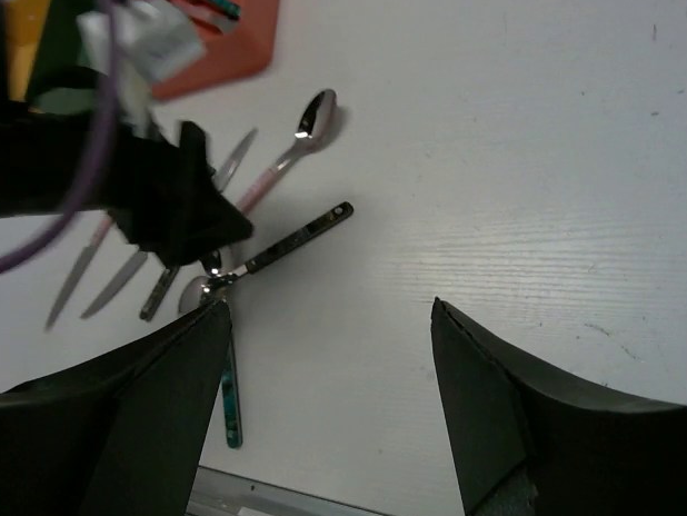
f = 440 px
> What's the straight distance from the surface at (65, 266) over to the surface at (559, 113)?
A) 1.505 meters
B) 0.573 meters
C) 0.929 meters
D) 2.438 meters
B
> distance from the surface at (386, 23) to the surface at (116, 427)?
A) 0.175 meters
B) 0.109 meters
C) 0.451 meters
D) 0.281 meters
C
> farther from camera: the surface at (116, 427) or the surface at (40, 11)?
A) the surface at (40, 11)
B) the surface at (116, 427)
A
